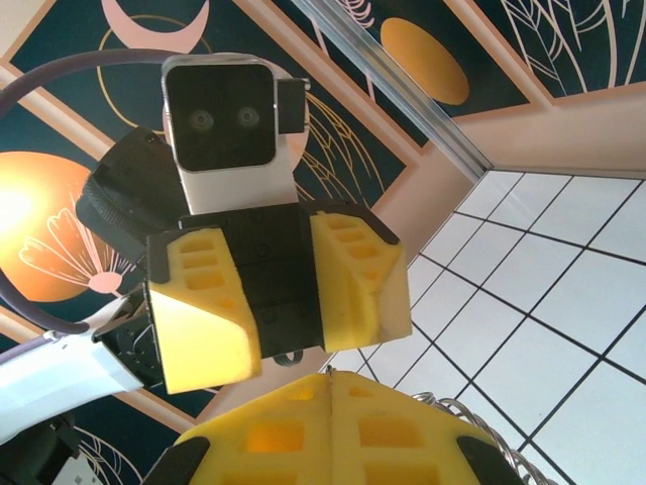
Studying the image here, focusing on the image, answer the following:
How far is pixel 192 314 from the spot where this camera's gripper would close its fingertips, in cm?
4.2

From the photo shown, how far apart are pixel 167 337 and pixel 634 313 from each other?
41.3 cm

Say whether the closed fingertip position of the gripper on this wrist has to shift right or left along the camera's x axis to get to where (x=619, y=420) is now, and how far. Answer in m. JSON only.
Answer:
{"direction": "right", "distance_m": 0.237}

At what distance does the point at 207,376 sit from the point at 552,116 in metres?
0.56

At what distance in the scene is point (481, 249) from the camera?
60.0cm

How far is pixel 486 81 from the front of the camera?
55.2cm

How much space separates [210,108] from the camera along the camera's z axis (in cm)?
15.7

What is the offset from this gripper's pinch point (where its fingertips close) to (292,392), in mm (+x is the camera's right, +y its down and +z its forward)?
(-8, -5, -14)

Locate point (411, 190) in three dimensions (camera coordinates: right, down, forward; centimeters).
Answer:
(17.4, -11.0, 78.3)

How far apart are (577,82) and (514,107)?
4.95 inches

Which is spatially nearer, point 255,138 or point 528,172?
point 255,138

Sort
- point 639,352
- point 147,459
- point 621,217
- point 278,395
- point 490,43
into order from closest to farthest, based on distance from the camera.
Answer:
point 278,395, point 639,352, point 621,217, point 490,43, point 147,459

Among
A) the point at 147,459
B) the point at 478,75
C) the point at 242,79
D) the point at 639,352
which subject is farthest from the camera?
the point at 147,459

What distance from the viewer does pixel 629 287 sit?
0.38 meters

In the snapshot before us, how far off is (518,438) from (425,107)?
22.12 inches

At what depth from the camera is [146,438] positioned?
791 mm

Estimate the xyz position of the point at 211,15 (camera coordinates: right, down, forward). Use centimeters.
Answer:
(-18.5, -38.3, 65.6)

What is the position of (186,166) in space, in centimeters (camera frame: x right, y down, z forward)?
(-5.6, -3.3, 16.3)

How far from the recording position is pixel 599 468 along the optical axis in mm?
308

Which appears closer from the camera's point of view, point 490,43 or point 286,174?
point 286,174

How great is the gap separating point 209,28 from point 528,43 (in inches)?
19.39

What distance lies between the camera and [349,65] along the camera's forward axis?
71.2 cm

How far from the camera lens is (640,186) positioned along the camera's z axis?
44.3cm

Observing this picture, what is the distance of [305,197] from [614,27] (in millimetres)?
505

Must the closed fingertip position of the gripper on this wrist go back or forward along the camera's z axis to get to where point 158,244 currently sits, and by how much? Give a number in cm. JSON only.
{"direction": "forward", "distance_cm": 4.7}

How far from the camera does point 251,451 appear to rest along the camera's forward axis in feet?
0.22

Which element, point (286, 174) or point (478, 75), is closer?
point (286, 174)
